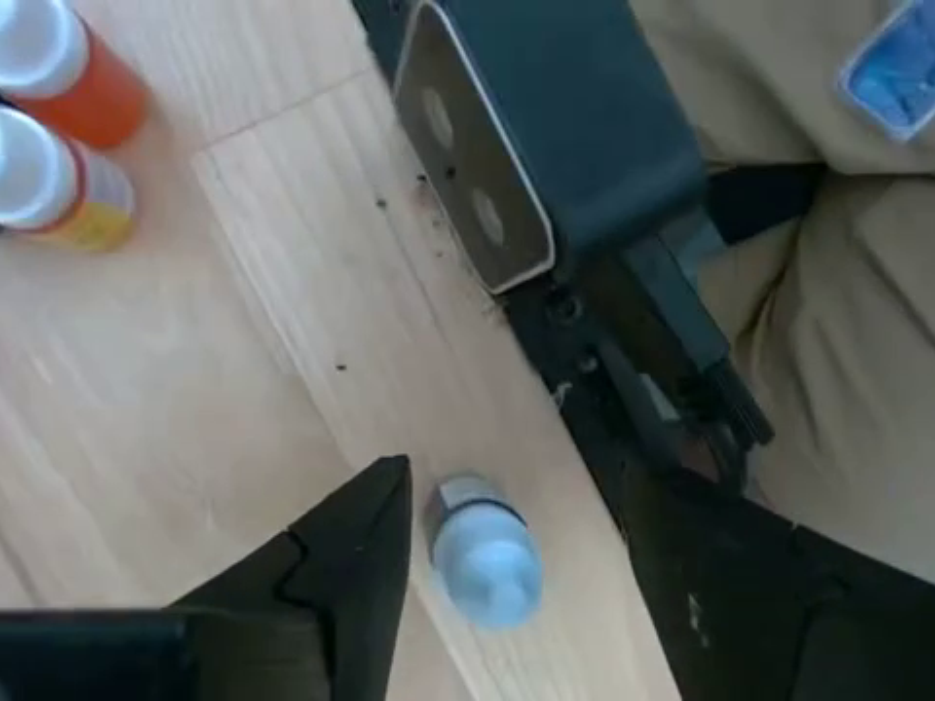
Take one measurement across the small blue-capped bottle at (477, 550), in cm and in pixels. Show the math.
Real size ~ 1.7 cm
Edge pixels: (431, 553), (538, 548)
Apparent size = sqrt((538 - 431)**2 + (553 - 548)**2) = 107 px
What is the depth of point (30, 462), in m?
0.123
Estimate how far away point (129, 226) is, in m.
0.121
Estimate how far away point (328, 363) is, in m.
0.127
